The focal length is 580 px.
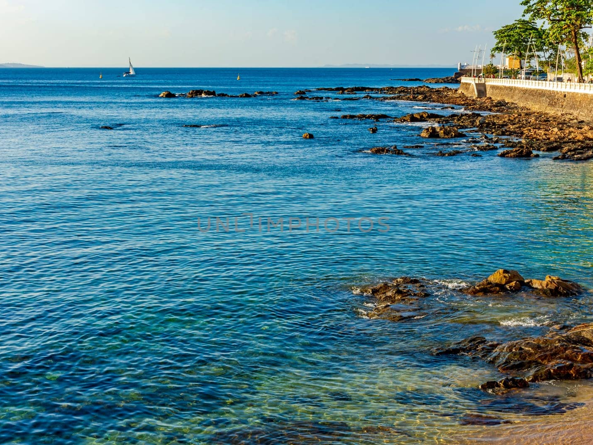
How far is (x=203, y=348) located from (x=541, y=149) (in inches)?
2303

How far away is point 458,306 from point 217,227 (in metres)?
17.7

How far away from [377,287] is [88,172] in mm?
37729

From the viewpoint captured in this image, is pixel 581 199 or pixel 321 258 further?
pixel 581 199

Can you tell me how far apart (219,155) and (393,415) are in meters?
53.3

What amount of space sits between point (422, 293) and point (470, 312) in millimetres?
2546

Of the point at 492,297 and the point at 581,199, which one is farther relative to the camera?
the point at 581,199

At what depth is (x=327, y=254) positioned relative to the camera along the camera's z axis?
32.1 m

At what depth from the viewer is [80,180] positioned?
167 feet

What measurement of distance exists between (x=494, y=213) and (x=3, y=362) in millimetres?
32272

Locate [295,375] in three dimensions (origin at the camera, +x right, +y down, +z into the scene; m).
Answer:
(-0.03, 5.12, 19.30)

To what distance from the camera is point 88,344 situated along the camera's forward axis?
70.1ft

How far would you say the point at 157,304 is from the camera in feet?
82.1

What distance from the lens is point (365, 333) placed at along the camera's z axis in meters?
22.4

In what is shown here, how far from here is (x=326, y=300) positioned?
2570 centimetres

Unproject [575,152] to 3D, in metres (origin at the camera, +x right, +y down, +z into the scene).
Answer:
(30.70, -7.69, 63.58)

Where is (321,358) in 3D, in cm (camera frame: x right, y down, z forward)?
(90, 484, 2049)

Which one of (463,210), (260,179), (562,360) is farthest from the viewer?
(260,179)

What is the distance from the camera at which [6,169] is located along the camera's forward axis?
55319 millimetres

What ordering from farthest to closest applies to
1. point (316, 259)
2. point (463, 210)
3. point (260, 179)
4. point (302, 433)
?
point (260, 179) → point (463, 210) → point (316, 259) → point (302, 433)

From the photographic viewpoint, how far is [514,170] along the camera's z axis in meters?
57.2

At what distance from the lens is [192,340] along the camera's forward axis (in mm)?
21892
